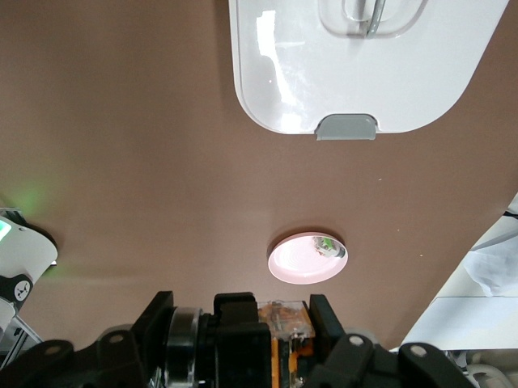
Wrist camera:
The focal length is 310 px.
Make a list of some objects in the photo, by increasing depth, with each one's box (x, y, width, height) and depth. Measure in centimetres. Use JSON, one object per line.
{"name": "white plastic bin lid", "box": [230, 0, 278, 134], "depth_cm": 29.5}
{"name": "pink round lid", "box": [268, 232, 80, 53], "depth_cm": 73.0}
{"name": "white paper", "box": [463, 237, 55, 60], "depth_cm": 79.1}

